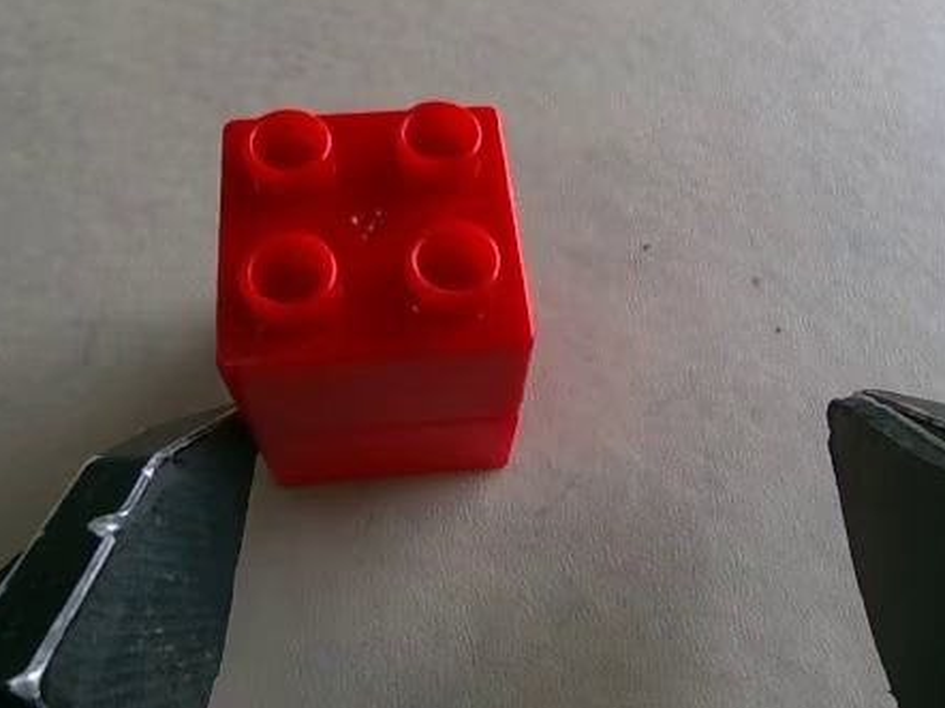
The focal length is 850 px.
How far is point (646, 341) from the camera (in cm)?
11.8
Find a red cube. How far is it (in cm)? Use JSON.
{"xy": [373, 279], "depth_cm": 8.4}
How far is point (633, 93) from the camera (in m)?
0.139
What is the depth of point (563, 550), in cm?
10.4
